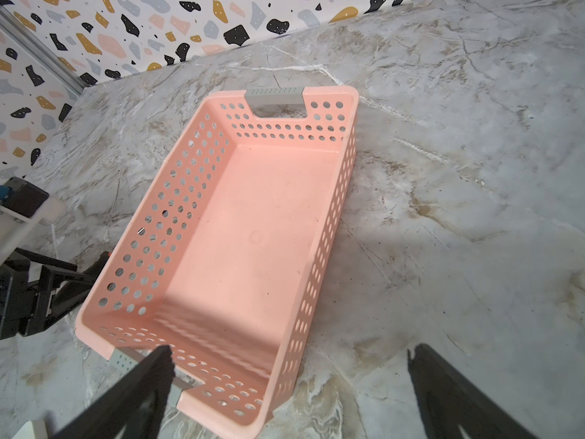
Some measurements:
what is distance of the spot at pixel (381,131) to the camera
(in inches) approx. 12.5 in
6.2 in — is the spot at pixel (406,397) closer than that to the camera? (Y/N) N
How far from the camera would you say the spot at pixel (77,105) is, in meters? approx. 0.649 m
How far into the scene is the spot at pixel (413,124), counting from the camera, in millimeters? approx. 306 mm
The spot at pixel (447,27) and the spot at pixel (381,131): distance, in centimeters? approx. 19.7 cm
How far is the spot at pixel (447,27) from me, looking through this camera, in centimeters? approx. 35.8 cm
